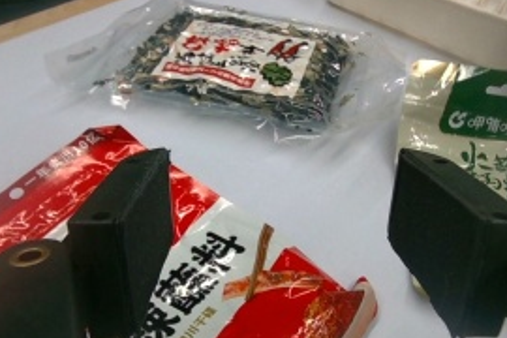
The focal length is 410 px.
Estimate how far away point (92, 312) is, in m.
0.078
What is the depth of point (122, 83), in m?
0.321
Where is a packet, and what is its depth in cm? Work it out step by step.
Position in the image: (273, 70)
Edges: (89, 38), (384, 98)
Size in pixels = sqrt((384 - 89)^2 + (98 - 38)^2) = 301 px
True size: about 26.2 cm
Distance = focal length * true size / size in pixels = 410 * 26.2 / 301 = 35.7 cm
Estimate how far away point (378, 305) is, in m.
0.220
